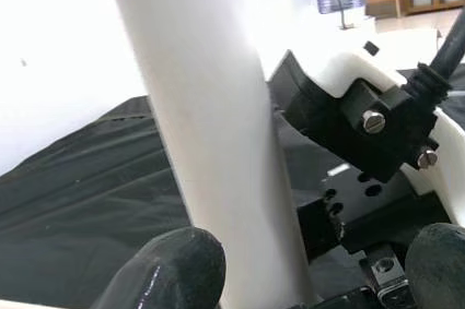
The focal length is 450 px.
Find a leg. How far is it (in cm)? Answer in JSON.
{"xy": [213, 126], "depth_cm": 13.3}
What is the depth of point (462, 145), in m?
0.125
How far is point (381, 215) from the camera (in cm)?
14.3
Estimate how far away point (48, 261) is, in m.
0.349
